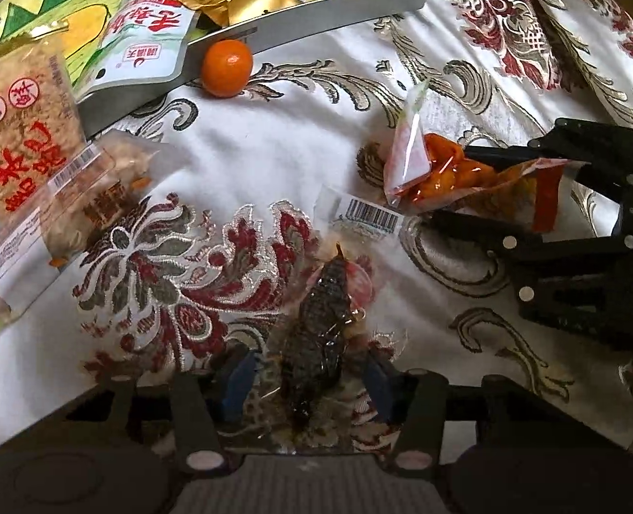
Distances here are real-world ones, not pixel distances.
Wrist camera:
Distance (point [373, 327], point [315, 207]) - 6.6 centimetres
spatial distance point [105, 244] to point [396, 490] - 15.7 centimetres
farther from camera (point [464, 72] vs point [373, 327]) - Point [464, 72]
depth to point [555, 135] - 16.3 centimetres
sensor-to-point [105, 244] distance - 14.8 centimetres
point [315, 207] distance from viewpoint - 18.0 centimetres
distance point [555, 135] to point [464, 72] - 10.2 centimetres
